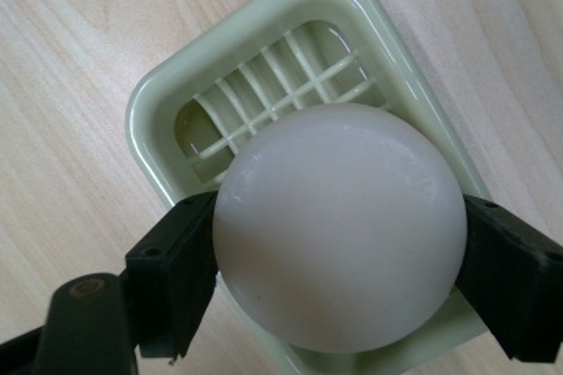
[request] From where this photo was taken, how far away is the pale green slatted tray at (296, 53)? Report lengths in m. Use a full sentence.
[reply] The depth of the pale green slatted tray at (296, 53) is 0.115 meters.
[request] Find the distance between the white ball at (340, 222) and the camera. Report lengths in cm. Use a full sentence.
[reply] Seen from the camera, the white ball at (340, 222) lies at a depth of 7.5 centimeters.
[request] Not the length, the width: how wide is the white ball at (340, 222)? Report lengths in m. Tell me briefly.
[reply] The white ball at (340, 222) is roughly 0.058 meters across.
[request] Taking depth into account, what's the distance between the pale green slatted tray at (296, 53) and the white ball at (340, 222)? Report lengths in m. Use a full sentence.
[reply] The Euclidean distance from the pale green slatted tray at (296, 53) to the white ball at (340, 222) measures 0.067 meters.
